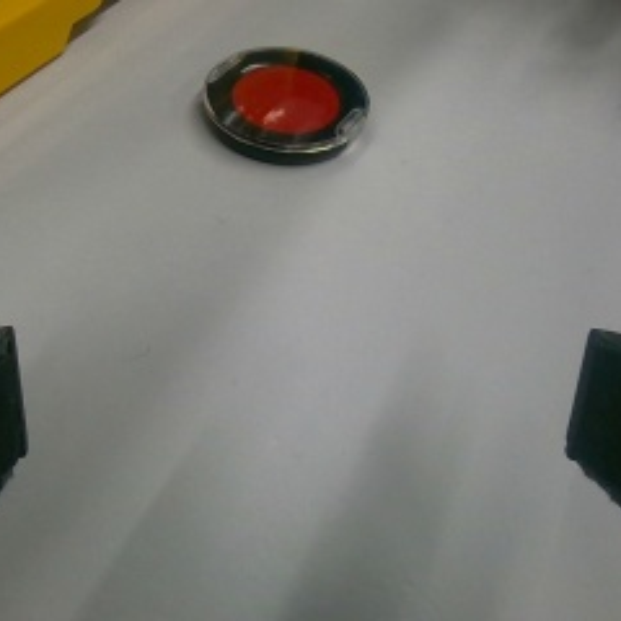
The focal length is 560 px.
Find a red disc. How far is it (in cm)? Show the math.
Location: (285, 99)
Edges: (234, 99), (340, 99)
Size in pixels = 340 - 234 = 106 px
True size ≈ 3.9 cm
Distance = focal length · true size / size in pixels = 560 · 3.9 / 106 = 20.6 cm
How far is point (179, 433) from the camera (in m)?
0.138
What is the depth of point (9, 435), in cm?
8.2
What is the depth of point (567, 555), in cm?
12.6
